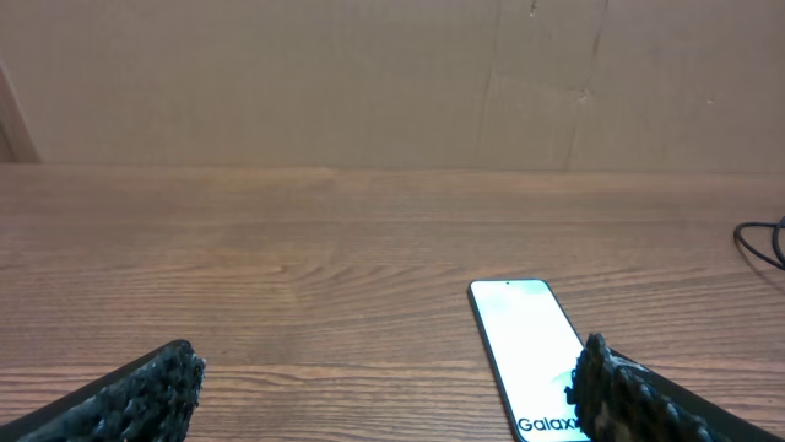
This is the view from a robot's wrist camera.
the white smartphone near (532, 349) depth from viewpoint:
30.5 centimeters
